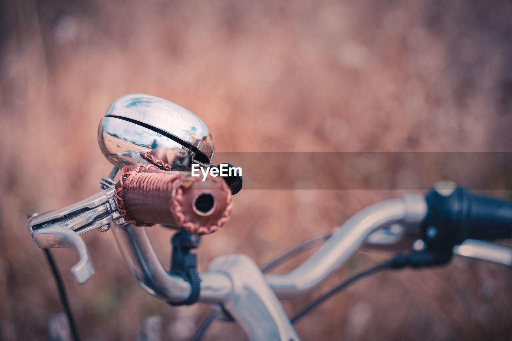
the chrome bell dome z distance from camera = 29.4 cm
d(the leather handlebar grip near (173, 199), the chrome bell dome near (153, 132)) = 8.9 cm
the chrome bell dome longest dimension = 7.9 cm
